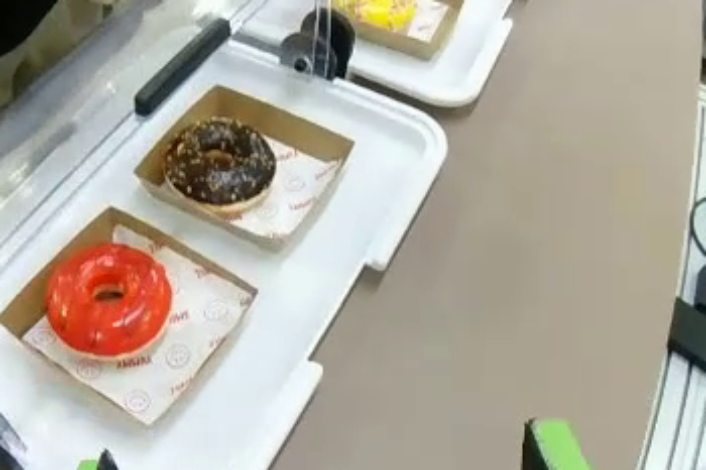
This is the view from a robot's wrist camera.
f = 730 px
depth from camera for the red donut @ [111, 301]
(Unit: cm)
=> 52.8cm
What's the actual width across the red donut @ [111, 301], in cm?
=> 9.2cm
